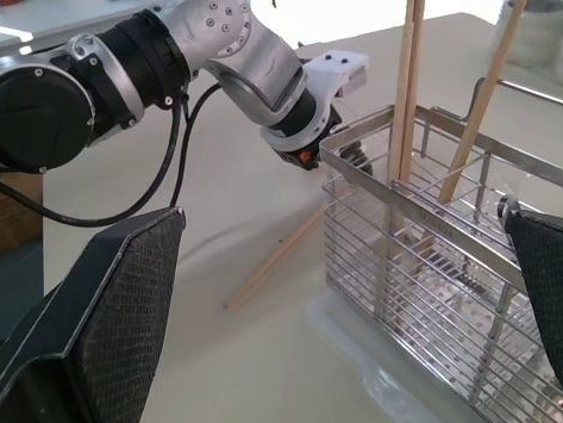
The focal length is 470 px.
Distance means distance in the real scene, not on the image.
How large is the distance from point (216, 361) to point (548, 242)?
0.937 feet

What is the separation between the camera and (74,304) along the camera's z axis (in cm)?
6.4

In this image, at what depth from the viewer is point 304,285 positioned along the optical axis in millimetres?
384

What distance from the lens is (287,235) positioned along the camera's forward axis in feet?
1.412

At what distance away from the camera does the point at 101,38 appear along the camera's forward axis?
311 mm

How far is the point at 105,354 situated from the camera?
0.213ft

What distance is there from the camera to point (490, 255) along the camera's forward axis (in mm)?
209

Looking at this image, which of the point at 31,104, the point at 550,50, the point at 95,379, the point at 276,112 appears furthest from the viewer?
the point at 550,50

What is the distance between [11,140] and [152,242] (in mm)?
239

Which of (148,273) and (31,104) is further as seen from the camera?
(31,104)

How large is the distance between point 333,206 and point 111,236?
0.901ft

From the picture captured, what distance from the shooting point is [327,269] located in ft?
1.252

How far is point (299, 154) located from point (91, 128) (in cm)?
17.8

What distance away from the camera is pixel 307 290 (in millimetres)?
379

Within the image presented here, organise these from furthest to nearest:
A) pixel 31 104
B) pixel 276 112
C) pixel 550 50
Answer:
pixel 550 50 → pixel 276 112 → pixel 31 104

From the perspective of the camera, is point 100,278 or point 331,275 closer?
point 100,278

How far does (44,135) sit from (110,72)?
59 millimetres

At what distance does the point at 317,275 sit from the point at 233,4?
0.723ft

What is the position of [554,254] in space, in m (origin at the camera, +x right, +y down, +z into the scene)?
(0.049, 0.008, 0.085)

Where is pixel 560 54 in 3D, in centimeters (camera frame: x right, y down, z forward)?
(37.4, -21.1, 62.2)

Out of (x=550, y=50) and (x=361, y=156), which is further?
(x=550, y=50)

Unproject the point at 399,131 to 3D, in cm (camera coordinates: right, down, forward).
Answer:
(8.0, -5.4, 31.8)

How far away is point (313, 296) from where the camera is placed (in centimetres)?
37.5
